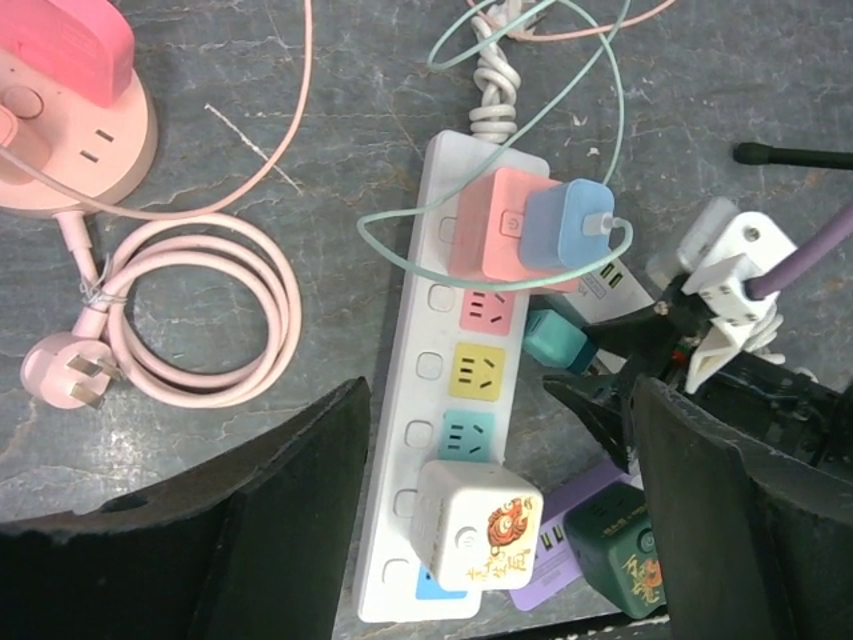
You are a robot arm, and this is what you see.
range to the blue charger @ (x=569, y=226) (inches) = 11
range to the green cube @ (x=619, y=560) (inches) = 13
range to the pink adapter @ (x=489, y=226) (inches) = 12
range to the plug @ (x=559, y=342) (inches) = 15
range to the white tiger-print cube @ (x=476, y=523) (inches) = 12
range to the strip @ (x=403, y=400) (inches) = 14
